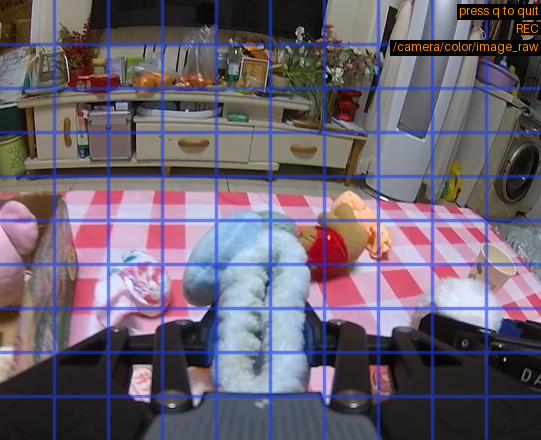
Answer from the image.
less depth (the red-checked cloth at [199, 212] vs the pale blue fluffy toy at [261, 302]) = pale blue fluffy toy
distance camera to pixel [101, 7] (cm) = 101.3
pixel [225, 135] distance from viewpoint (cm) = 129.3
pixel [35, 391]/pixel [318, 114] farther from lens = pixel [318, 114]
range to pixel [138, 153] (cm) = 123.3
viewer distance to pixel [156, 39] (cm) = 121.9
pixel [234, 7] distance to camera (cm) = 118.2
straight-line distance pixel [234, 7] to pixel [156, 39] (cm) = 40.1
